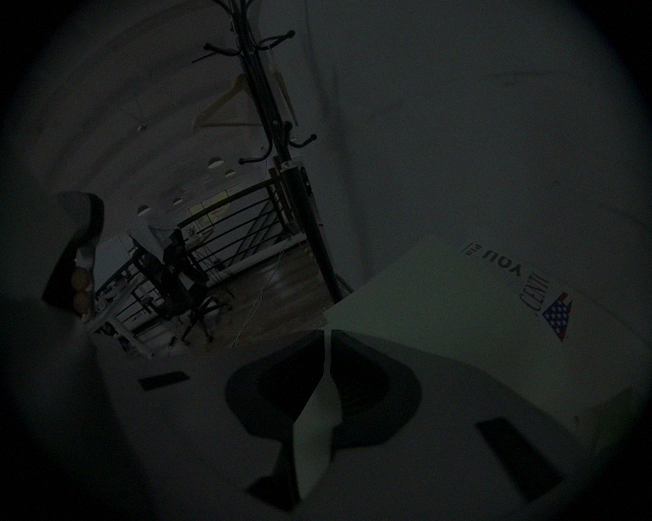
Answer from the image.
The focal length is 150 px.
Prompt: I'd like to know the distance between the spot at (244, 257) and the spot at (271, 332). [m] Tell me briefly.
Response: approx 1.8 meters

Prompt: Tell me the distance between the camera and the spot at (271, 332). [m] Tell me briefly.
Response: I'd estimate 1.6 meters.

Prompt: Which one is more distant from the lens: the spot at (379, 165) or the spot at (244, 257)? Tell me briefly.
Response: The spot at (244, 257), it's more distant.

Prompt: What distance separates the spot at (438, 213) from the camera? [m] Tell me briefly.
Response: Close to 0.3 meters.

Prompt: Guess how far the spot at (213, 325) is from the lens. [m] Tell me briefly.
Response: 2.0 meters, roughly.

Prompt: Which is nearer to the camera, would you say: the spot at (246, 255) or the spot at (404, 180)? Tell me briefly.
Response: The spot at (404, 180), I think.

